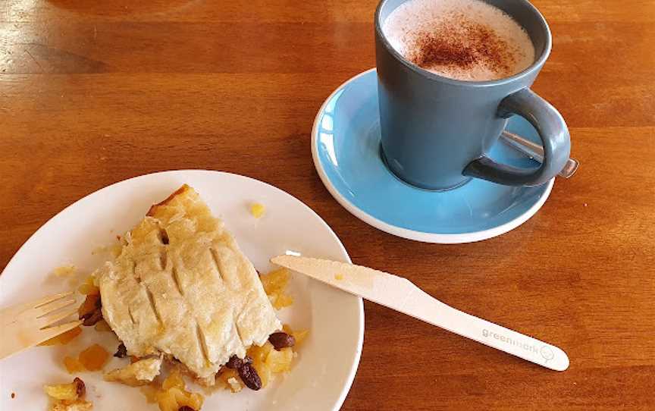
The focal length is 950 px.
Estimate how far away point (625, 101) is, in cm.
63.2
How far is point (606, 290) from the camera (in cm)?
53.4
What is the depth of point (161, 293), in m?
0.486
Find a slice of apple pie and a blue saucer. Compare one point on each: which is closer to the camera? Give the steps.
Slice of apple pie: at (184, 289), depth ≈ 48.7 cm
Blue saucer: at (405, 200), depth ≈ 56.1 cm
Compare the depths: 48.7 < 56.1
Closer: slice of apple pie
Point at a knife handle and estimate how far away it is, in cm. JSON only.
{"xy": [484, 330], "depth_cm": 50.3}
